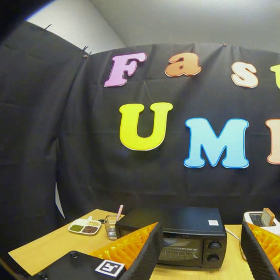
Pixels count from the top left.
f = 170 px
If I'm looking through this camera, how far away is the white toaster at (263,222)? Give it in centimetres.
Approx. 41 cm
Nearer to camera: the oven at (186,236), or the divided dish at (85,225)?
The oven
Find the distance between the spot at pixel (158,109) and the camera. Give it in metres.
Approx. 1.01 m
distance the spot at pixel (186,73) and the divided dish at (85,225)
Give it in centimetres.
Approx. 115 cm
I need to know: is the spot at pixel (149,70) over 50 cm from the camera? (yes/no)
Yes
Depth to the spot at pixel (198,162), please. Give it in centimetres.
Approx. 87 cm
